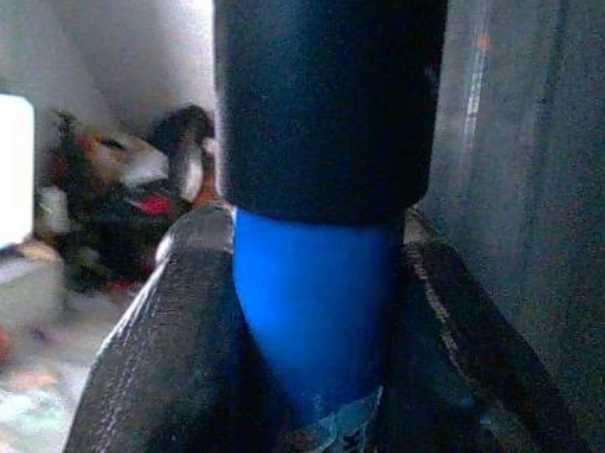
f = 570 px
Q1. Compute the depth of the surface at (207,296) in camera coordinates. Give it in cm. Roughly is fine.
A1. Around 7 centimetres.

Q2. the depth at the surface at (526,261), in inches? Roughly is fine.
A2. I'd say 20 inches.

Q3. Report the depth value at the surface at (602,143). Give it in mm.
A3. 462 millimetres from the camera.

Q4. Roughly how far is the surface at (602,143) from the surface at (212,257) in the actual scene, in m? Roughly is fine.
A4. 0.47 metres

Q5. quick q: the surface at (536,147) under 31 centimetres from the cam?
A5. no

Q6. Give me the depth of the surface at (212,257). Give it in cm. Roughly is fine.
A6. It's 7 centimetres away.

